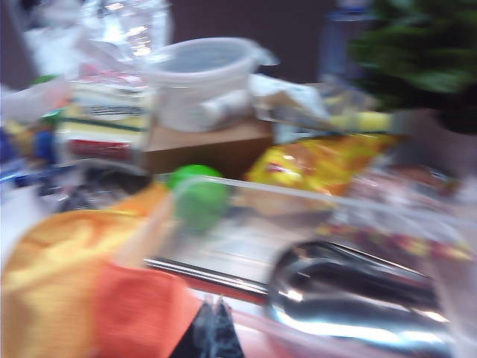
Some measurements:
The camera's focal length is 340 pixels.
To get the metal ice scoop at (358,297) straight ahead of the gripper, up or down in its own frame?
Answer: Down.
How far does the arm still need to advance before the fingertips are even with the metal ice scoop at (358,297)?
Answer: 13.7 centimeters.
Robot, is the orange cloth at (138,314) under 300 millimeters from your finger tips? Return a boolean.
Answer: True
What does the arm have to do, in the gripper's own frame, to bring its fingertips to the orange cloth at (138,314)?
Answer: Left: 6.7 centimeters, down: 12.6 centimeters and forward: 9.1 centimeters.
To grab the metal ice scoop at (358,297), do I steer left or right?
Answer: Right.
